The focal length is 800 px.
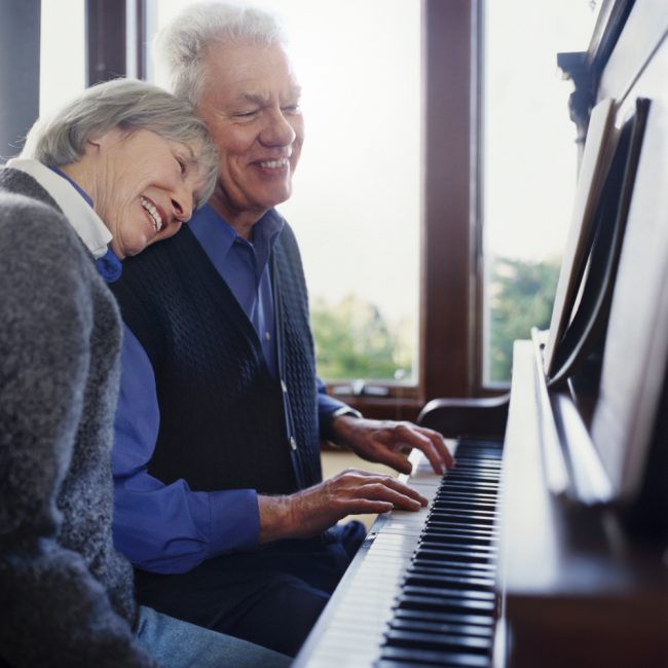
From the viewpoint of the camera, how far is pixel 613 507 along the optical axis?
0.60 metres

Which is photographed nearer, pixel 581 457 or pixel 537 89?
pixel 581 457

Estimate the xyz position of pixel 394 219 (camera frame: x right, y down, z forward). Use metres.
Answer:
(0.19, -0.37, 2.60)

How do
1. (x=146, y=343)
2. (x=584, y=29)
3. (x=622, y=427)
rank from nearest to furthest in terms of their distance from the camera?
1. (x=622, y=427)
2. (x=146, y=343)
3. (x=584, y=29)

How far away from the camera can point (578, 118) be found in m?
1.62

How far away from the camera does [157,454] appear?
1375 mm

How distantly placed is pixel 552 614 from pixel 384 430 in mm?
1168

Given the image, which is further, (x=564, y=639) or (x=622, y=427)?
(x=622, y=427)

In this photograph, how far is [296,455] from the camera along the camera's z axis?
1.53 m

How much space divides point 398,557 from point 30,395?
0.47m

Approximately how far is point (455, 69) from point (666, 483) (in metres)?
2.04

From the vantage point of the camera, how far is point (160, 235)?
1.25 meters

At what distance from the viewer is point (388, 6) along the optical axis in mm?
2543

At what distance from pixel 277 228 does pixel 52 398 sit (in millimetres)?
971

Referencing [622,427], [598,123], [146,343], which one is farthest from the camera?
[146,343]

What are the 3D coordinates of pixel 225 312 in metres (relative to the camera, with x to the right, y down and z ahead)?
(-0.19, -0.04, 1.43)

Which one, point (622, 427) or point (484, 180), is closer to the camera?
point (622, 427)

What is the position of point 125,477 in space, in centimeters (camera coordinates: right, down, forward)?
(-30, 21, 116)

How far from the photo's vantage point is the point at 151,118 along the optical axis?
1163 millimetres

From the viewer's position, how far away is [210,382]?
1.41m

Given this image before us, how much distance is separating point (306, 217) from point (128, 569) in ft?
5.86

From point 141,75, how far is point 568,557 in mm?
2603

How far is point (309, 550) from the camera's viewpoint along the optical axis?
1501 millimetres
